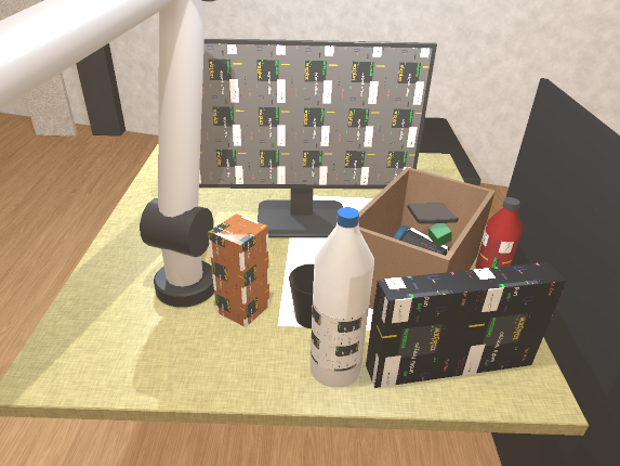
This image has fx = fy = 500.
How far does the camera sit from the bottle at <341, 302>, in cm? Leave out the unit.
71.9
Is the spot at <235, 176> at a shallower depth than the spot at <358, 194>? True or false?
true
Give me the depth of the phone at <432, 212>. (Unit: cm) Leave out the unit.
100.4
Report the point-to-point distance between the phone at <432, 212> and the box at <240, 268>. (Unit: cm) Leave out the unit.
40.6
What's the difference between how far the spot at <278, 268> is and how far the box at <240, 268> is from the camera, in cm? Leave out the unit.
23.3
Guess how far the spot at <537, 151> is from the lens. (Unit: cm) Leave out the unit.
150.6
